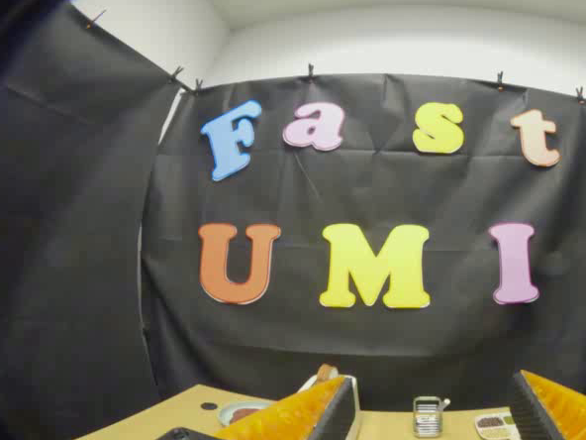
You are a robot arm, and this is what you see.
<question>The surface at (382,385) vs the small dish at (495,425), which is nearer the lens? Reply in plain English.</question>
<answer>Of the two, the surface at (382,385) and the small dish at (495,425), the one nearest the camera is the small dish at (495,425).</answer>
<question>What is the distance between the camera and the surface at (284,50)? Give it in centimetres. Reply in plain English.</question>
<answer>From the lens, the surface at (284,50) is about 168.3 cm away.</answer>
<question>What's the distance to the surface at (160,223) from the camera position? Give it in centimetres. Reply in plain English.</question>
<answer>Looking through the camera, the surface at (160,223) is about 132.4 cm away.</answer>
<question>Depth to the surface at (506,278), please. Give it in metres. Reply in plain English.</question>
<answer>The surface at (506,278) is at a depth of 0.787 m.</answer>
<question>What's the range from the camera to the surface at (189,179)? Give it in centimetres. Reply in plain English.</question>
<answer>The surface at (189,179) appears at a camera distance of 136.6 cm.</answer>
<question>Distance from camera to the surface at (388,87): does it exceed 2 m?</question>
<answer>No</answer>
